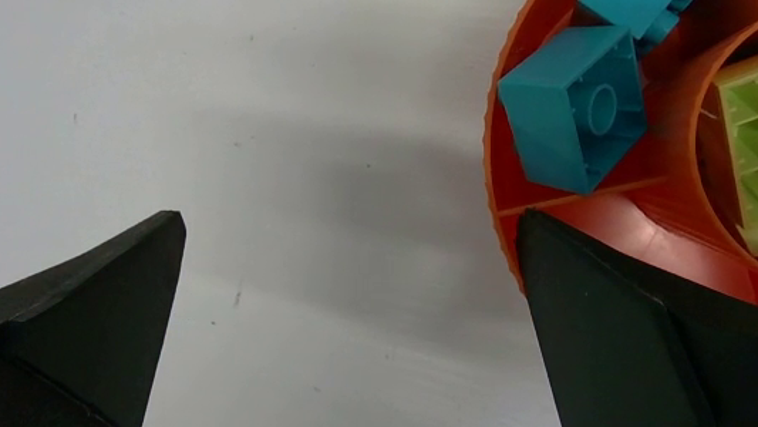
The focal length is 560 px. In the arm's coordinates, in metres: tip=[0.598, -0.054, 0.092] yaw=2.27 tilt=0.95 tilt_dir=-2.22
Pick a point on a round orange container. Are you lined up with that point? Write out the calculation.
Round orange container: at (625, 211)
Spot straight below the gripper: (420, 206)
Error right in the image ≈ 0.081 m
Error up in the image ≈ 0.000 m
Image right, in the arm's axes = (cos(yaw), sin(yaw)) = (cos(2.27), sin(2.27)) = (-0.644, 0.765)
Image up, in the arm's axes = (-sin(yaw), cos(yaw)) = (-0.765, -0.644)
Move = error right × image right + error up × image up = 0.081 × (-0.644, 0.765) + 0.000 × (-0.765, -0.644) = (-0.052, 0.062) m
Goal = tip + move = (0.598, -0.054) + (-0.052, 0.062) = (0.546, 0.008) m
Length of the move = √((-0.052)² + 0.062²) = 0.081 m
Lined up (within 0.02 m)? 0.081 ≥ 0.02, so no
